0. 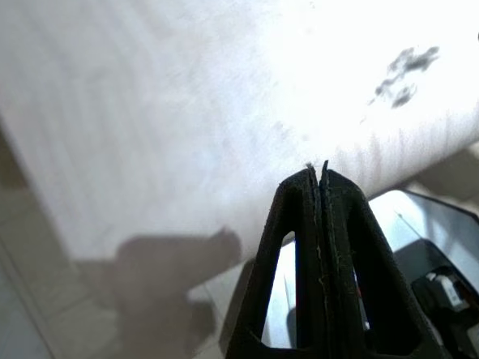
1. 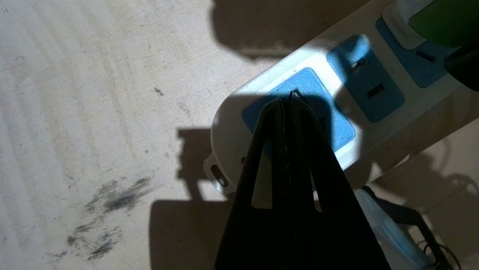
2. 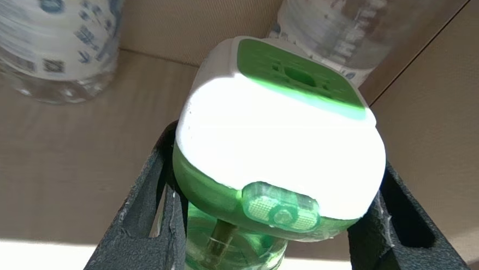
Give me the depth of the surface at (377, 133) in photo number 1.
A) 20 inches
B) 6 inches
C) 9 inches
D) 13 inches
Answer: B
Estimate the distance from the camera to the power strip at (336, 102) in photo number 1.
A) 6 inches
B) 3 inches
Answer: A
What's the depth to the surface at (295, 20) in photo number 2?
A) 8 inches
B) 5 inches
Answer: A
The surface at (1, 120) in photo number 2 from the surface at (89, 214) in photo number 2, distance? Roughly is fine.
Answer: 3 inches
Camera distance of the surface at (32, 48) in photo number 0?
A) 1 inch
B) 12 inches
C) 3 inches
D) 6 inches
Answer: B
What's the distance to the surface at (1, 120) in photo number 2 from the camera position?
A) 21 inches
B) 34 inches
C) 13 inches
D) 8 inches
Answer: D
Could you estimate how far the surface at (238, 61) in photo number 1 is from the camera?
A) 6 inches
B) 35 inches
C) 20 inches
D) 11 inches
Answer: A
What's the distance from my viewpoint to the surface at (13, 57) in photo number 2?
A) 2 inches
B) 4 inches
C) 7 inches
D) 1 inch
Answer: C
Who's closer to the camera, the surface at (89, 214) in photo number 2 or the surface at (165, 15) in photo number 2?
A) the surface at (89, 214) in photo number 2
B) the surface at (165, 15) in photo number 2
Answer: A
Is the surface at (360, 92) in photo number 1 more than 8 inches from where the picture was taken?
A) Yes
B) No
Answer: B
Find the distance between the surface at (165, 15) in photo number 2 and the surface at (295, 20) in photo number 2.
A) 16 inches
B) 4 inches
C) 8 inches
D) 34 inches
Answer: B
